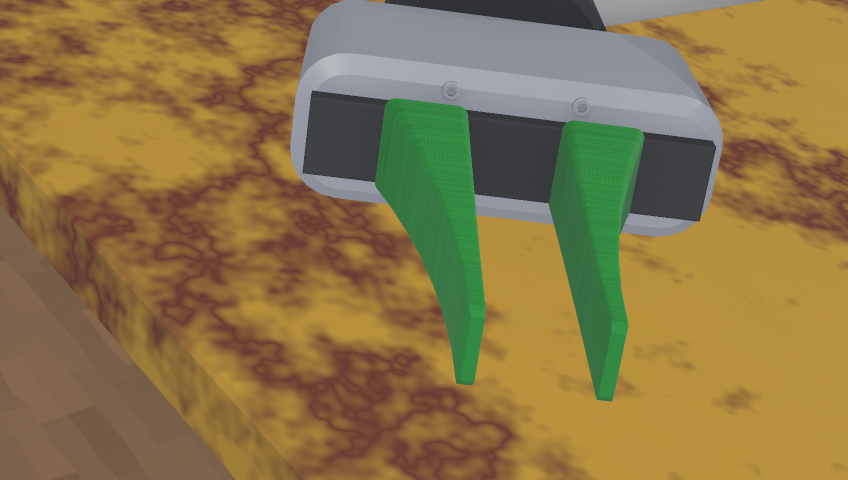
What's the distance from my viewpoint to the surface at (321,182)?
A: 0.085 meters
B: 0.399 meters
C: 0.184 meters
B: 0.399 meters
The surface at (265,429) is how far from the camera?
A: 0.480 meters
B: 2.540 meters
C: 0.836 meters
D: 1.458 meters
A: 0.480 meters
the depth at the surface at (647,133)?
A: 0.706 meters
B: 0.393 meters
B: 0.393 meters
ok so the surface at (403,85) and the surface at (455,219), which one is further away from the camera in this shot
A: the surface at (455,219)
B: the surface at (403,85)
B: the surface at (403,85)
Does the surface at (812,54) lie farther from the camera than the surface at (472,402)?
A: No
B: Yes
B: Yes
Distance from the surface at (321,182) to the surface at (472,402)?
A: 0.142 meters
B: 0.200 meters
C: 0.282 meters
A: 0.142 meters
